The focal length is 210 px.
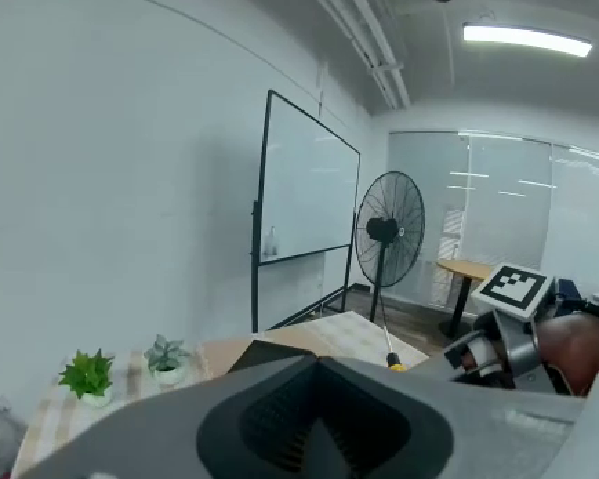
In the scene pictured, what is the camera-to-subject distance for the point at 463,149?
2016 millimetres

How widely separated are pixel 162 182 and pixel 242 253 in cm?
62.3

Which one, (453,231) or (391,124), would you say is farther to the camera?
(391,124)

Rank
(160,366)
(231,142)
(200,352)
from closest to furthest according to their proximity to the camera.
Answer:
(160,366)
(200,352)
(231,142)

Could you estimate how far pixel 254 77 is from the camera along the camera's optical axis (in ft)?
3.826

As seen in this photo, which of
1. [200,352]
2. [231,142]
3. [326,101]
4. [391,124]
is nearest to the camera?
[200,352]

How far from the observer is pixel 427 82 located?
2.164m

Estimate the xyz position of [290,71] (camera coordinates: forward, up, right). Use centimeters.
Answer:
(139.7, 131.5, -8.5)

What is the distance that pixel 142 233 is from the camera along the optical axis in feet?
2.764

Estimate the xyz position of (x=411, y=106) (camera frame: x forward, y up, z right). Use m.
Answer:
(2.328, 1.801, 1.468)

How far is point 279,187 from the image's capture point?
1.080m

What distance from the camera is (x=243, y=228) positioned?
1.297 metres

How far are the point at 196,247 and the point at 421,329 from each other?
2.215 meters

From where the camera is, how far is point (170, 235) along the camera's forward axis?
0.948 meters

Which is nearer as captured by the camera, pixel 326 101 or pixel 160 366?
pixel 160 366

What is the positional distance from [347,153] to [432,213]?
149.1 centimetres

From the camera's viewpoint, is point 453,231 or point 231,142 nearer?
point 231,142

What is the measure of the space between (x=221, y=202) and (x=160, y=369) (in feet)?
3.174

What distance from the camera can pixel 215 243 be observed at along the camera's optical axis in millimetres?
1157

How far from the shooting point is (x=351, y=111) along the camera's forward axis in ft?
7.239

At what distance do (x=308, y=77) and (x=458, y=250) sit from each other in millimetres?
2472

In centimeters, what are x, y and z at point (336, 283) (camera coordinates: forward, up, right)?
(237.8, -51.9, 42.8)

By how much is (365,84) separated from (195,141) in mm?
2618
